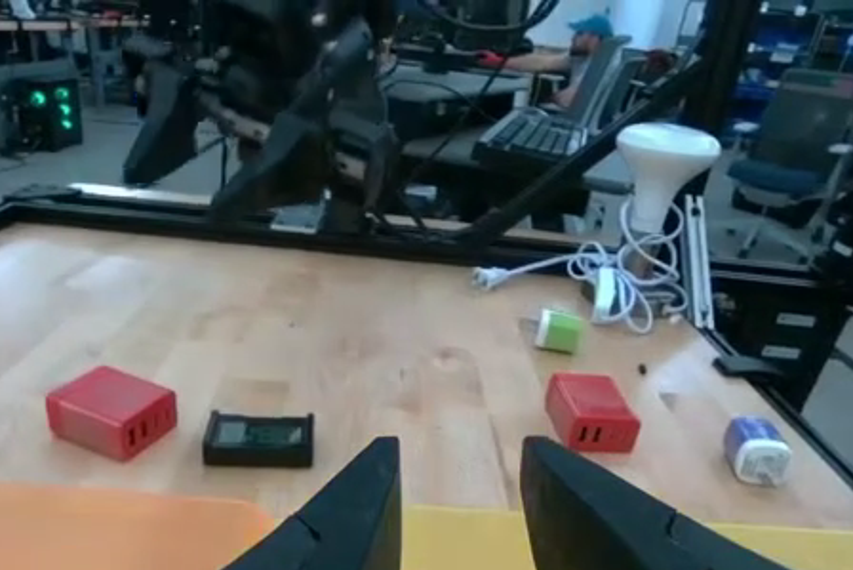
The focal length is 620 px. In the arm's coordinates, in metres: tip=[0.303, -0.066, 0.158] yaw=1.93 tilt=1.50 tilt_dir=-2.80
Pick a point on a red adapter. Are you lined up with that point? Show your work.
Red adapter: at (111, 410)
Where the gripper would land if lowered straight down: below the picture
Offset right in the picture: about -0.156 m
Offset up in the picture: about 0.206 m
Picture right, in the arm's axes = (cos(yaw), sin(yaw)) = (cos(1.93), sin(1.93)) = (-0.352, 0.936)
Picture up, in the arm's axes = (-sin(yaw), cos(yaw)) = (-0.936, -0.352)
Move = offset right * picture right + offset up * picture up = -0.156 * (-0.352, 0.936) + 0.206 * (-0.936, -0.352) = (-0.138, -0.219) m
Target = tip + move = (0.303, -0.066) + (-0.138, -0.219) = (0.165, -0.285) m
Distance to move = sqrt((-0.138)^2 + (-0.219)^2) = 0.259 m
Lined up (within 0.02 m)? 0.259 >= 0.02, so no
